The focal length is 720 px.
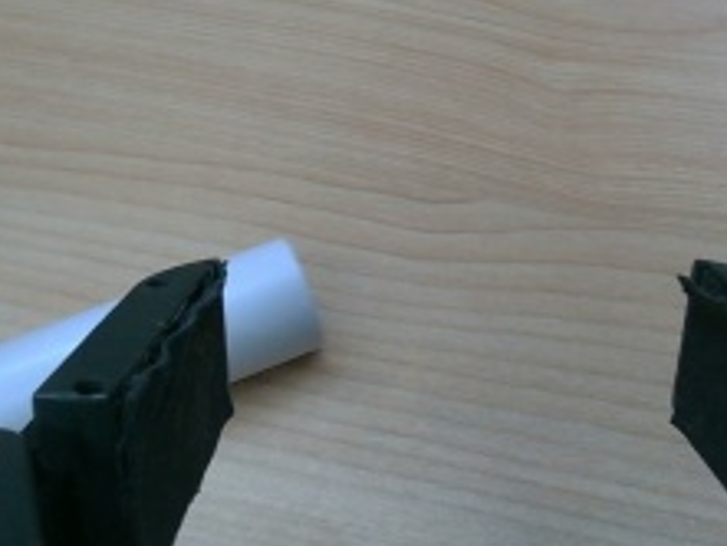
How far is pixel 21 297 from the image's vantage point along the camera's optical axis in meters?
0.18

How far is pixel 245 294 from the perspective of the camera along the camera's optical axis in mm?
145

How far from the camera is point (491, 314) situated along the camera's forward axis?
0.545ft

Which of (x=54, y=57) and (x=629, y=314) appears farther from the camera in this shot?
(x=54, y=57)

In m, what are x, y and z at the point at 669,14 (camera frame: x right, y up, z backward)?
(0.099, 0.084, -0.226)

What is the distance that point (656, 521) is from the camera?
0.14 meters

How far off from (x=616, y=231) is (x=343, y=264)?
0.07 meters

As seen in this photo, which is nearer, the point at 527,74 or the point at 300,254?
the point at 300,254

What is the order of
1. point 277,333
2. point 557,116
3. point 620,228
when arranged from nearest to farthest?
point 277,333
point 620,228
point 557,116

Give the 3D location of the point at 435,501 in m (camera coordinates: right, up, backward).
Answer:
(0.014, -0.045, -0.142)

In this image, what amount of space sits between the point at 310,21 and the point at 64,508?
0.647 feet

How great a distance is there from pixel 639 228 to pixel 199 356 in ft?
0.42

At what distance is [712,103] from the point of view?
0.20 m

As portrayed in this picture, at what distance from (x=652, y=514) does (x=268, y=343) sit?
0.273 ft

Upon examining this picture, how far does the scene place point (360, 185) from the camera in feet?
0.63

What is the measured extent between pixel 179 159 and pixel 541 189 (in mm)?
100

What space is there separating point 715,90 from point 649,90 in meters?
0.02

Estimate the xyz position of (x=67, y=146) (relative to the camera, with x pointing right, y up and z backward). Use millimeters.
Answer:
(-85, 37, -208)

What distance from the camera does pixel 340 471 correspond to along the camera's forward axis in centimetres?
14.7

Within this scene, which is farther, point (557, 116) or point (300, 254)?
point (557, 116)

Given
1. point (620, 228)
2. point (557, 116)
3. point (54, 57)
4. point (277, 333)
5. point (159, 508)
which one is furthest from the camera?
point (54, 57)

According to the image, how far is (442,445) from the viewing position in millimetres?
149

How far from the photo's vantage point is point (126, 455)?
6.8 cm
